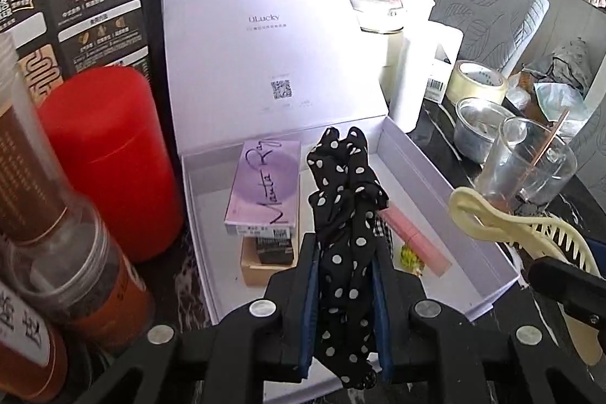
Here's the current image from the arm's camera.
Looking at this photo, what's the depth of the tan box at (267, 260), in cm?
23.1 cm.
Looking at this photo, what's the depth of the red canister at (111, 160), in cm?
18.4 cm.
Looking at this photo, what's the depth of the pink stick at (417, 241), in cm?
26.5 cm.
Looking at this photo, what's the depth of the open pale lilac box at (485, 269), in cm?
26.2 cm.
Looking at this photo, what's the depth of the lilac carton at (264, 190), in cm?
24.1 cm.
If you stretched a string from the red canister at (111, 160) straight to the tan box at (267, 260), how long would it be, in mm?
131 mm.
